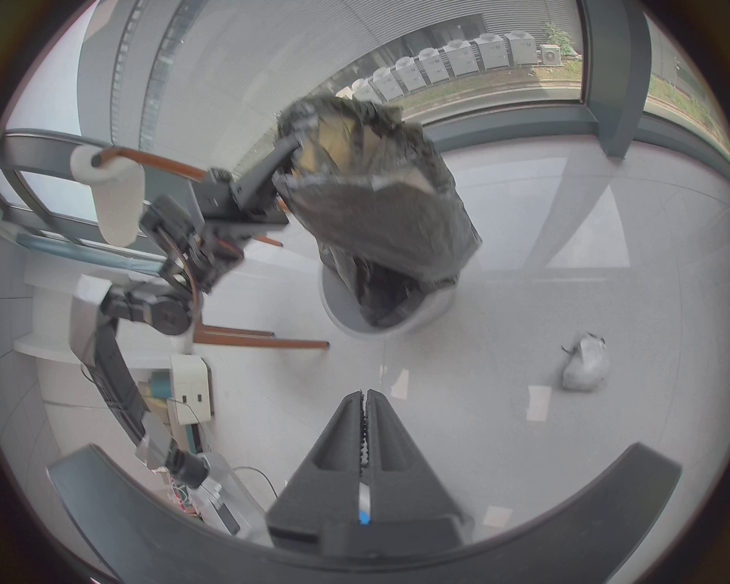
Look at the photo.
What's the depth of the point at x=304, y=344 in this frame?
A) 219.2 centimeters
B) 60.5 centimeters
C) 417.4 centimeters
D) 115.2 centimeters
B)
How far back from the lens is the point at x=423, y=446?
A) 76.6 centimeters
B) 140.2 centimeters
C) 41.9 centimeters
C)
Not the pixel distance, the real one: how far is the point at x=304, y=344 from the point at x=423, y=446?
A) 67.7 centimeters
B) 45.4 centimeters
B)
